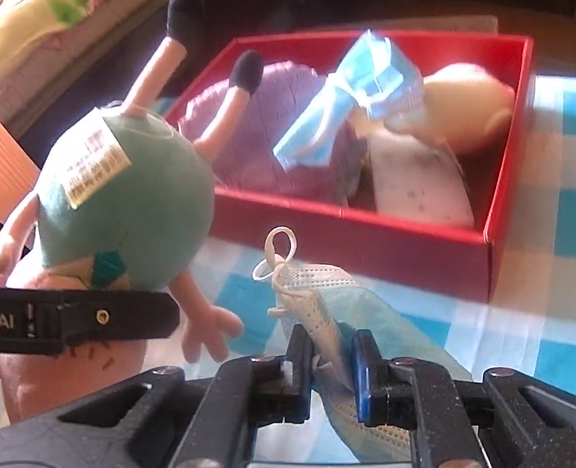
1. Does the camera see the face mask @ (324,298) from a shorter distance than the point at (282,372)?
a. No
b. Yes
a.
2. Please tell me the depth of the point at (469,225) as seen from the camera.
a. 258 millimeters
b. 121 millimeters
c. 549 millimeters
a.
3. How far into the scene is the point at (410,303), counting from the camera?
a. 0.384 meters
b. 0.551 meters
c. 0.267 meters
c.
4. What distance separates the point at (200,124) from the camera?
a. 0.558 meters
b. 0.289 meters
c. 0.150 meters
b.
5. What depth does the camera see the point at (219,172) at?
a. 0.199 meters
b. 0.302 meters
b.
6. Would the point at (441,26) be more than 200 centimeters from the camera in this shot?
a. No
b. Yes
a.
